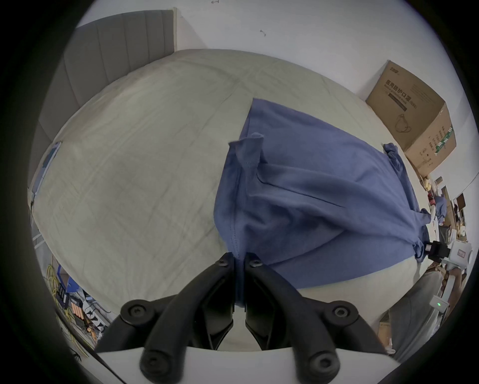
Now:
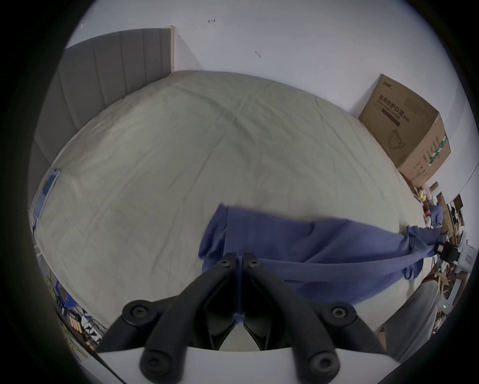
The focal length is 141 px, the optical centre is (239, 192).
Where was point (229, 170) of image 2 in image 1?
[237, 121]
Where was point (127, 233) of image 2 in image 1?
[126, 180]
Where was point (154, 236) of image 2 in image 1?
[155, 180]
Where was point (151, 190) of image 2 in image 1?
[155, 139]
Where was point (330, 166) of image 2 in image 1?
[338, 131]
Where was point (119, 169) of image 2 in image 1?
[122, 126]
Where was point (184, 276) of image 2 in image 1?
[185, 221]
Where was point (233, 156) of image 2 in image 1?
[241, 111]
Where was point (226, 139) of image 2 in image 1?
[234, 97]
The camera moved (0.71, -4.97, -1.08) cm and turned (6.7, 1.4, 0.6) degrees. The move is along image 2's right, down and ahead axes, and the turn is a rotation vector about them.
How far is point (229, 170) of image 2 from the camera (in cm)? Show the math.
Same point in image 1: (237, 121)
Lens distortion: too large to triangulate
Depth ≈ 22.3 cm
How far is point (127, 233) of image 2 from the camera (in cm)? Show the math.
Same point in image 1: (126, 180)
Lens distortion: too large to triangulate
Depth ≈ 14.0 cm
